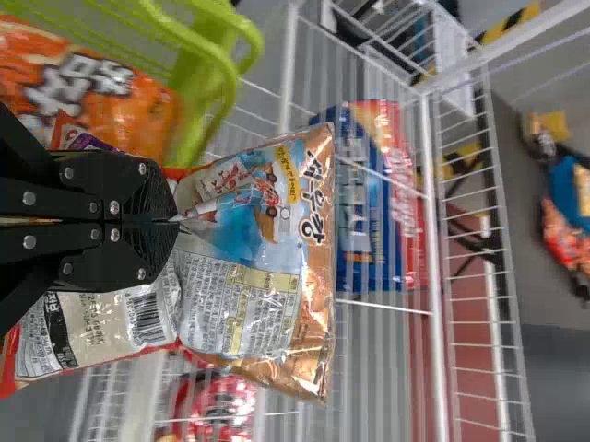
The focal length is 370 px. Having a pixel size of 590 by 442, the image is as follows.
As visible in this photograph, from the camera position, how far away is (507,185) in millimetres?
1150

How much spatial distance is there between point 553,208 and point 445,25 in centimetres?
109.5

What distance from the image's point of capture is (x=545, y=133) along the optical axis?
129.1 centimetres

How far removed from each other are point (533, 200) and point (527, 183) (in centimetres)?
6.0

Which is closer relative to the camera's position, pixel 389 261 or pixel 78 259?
pixel 78 259

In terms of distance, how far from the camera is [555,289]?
45.76 inches

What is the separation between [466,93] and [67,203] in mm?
1849

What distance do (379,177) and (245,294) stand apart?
13.89 inches

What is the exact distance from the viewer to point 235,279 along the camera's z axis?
18.3 cm

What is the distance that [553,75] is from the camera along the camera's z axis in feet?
4.912

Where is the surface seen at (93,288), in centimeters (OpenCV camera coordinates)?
(-6.7, 2.3, 11.8)

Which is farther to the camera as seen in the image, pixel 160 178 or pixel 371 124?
pixel 371 124

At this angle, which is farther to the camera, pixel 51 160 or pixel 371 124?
pixel 371 124

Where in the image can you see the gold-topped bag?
(244, 262)

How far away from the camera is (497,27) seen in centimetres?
185.0

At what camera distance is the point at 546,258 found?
1.175 meters

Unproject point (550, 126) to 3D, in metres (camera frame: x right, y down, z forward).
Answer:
(1.026, -0.378, 1.467)

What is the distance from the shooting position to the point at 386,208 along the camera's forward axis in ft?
1.617
